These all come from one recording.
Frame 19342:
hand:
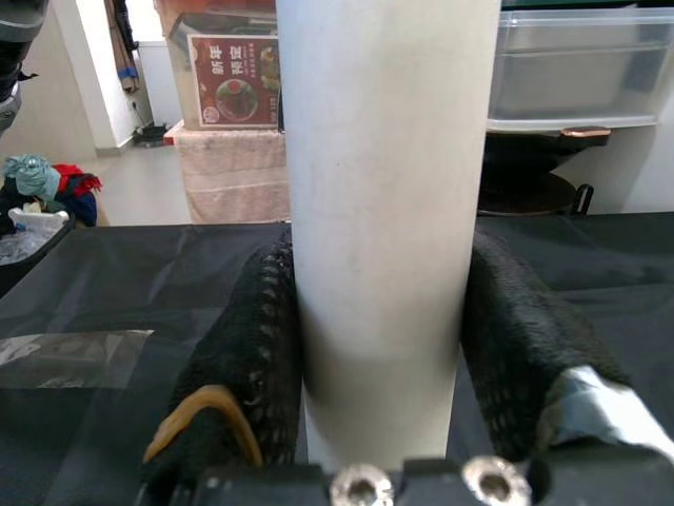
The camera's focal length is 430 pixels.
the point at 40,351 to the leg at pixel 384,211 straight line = 16.3 in
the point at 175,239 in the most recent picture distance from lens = 20.8 in
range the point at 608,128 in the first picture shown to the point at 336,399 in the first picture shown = 25.8 in
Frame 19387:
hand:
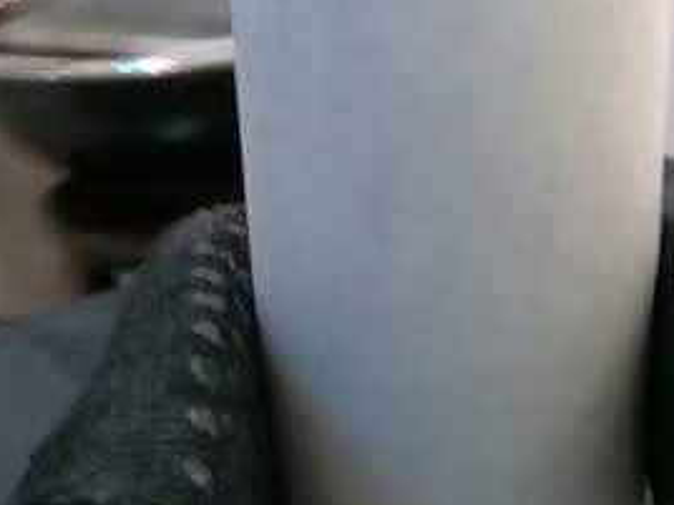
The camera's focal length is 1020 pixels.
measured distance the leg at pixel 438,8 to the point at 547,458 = 1.4 in
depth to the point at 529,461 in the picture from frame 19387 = 3.0 in
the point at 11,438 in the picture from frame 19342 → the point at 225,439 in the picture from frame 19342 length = 12.9 in
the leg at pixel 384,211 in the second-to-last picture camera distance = 2.5 in
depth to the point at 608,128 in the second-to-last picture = 22.9 in
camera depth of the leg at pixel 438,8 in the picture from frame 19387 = 2.5 in
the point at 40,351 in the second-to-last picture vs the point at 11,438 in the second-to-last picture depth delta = 2.9 in
